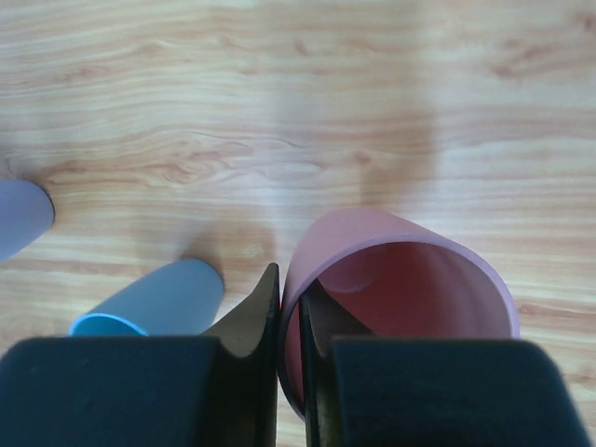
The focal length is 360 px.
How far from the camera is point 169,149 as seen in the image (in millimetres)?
285

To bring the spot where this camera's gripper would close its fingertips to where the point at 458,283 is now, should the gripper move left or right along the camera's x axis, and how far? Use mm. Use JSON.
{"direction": "right", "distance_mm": 66}

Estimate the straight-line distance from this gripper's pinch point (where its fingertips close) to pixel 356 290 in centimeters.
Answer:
6.0

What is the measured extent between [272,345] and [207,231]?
24.6 centimetres

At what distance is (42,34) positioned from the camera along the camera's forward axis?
0.28m

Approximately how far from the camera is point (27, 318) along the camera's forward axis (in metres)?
0.41

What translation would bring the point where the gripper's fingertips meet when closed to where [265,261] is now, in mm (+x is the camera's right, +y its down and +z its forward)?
(-22, 12, 150)

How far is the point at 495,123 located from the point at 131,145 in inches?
10.50

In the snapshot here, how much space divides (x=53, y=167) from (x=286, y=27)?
0.24 meters

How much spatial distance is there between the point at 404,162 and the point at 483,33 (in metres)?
0.09

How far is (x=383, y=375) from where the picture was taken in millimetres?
31

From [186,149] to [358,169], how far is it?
0.13 meters

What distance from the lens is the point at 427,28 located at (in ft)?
0.69

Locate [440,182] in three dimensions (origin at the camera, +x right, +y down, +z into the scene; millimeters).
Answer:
(98, -27, 241)

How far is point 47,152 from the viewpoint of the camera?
0.32 meters

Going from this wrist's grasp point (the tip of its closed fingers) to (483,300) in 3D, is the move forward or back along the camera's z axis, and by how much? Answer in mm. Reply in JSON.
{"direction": "back", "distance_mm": 25}

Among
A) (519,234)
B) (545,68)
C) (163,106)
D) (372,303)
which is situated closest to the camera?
(372,303)

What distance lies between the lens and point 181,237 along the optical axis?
31.2 cm

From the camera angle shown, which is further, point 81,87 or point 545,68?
point 81,87

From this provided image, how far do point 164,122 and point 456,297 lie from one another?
0.24 meters

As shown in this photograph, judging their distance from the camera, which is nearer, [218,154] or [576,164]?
[576,164]

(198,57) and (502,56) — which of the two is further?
(198,57)

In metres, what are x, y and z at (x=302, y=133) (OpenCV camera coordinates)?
(0.006, -0.062, 0.253)

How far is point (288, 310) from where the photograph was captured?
103mm

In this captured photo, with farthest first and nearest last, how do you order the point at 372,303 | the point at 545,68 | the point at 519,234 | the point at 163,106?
the point at 163,106 > the point at 519,234 > the point at 545,68 > the point at 372,303

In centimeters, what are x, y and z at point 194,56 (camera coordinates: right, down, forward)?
(-7.1, -11.7, 25.4)

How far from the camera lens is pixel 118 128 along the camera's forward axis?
0.29 metres
